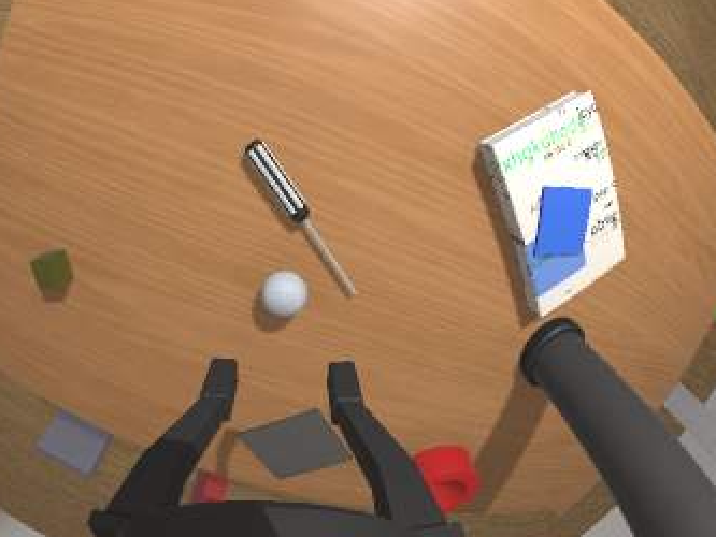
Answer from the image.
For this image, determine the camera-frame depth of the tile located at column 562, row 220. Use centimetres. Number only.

31.3

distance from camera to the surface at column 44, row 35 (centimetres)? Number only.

19.9

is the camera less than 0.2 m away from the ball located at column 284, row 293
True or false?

false

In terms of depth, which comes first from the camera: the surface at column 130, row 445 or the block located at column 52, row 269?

block located at column 52, row 269

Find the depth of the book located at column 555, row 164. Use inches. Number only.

11.6

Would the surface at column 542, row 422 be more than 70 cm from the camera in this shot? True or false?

false

